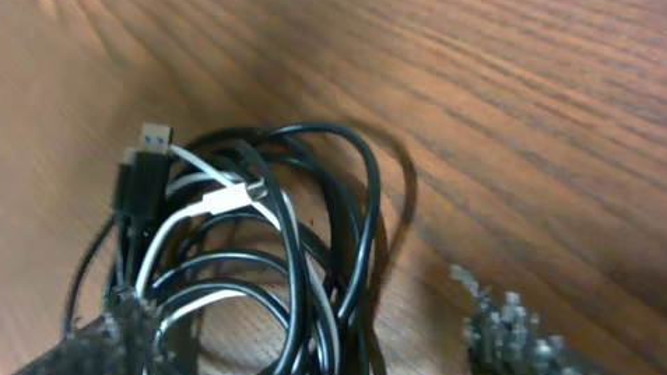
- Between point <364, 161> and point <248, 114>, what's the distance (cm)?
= 6.7
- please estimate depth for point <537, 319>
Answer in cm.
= 15.5
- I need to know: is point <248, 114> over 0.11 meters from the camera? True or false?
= true
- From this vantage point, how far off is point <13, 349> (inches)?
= 8.6
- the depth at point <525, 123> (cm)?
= 17.8
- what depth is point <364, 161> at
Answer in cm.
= 19.3
